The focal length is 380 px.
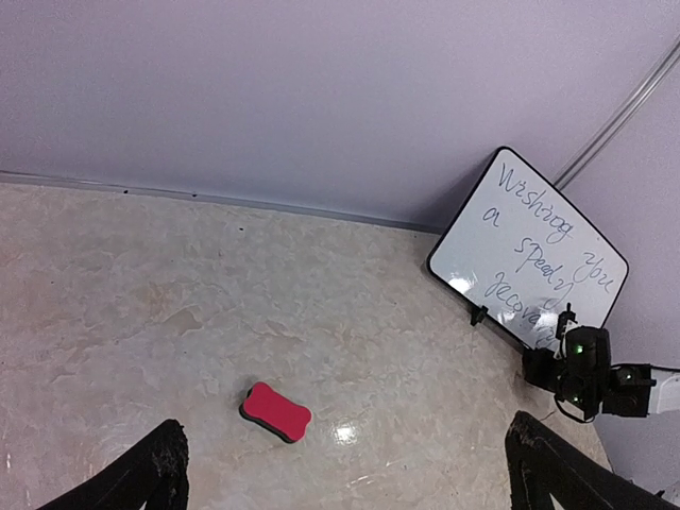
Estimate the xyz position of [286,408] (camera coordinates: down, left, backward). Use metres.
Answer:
(0.156, 0.056, -0.360)

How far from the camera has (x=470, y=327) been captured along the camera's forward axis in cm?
63.3

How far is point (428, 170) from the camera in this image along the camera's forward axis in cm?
66.1

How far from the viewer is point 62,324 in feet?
0.990

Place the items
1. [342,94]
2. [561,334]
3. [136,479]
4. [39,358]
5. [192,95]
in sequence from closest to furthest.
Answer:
[136,479]
[39,358]
[192,95]
[342,94]
[561,334]

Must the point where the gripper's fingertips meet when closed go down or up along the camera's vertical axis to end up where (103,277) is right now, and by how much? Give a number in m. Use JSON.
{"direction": "up", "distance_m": 0.026}

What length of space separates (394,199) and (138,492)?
0.672m

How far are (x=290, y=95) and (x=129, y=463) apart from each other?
467mm

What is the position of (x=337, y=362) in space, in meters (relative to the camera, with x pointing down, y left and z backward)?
(0.132, 0.005, -0.451)

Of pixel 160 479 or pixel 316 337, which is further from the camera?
pixel 316 337

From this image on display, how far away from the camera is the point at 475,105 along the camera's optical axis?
565 millimetres

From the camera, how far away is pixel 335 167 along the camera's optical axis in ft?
1.925

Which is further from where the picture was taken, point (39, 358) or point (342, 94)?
point (342, 94)

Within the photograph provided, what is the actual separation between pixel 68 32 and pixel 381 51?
38.5 centimetres

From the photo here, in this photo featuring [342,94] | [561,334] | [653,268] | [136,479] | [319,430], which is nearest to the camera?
[136,479]

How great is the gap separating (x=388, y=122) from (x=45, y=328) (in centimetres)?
52.5

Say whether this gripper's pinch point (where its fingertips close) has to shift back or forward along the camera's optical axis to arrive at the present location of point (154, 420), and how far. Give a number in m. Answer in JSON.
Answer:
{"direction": "forward", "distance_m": 0.206}

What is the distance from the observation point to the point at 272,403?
357 millimetres

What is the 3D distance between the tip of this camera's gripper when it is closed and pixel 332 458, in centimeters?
31.7

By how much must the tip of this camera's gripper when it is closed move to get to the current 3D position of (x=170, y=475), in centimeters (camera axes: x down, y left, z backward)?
(0.9, 4.7, 1.2)

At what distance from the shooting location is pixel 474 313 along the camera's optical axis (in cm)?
65.3

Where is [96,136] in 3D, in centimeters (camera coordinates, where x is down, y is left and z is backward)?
(-15.3, 31.4, -39.5)

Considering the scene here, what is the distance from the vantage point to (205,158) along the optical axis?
0.493 meters

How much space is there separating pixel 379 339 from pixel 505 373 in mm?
270

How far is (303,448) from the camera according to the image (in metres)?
0.357

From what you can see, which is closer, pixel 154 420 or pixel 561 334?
pixel 154 420

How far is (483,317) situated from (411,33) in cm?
49.3
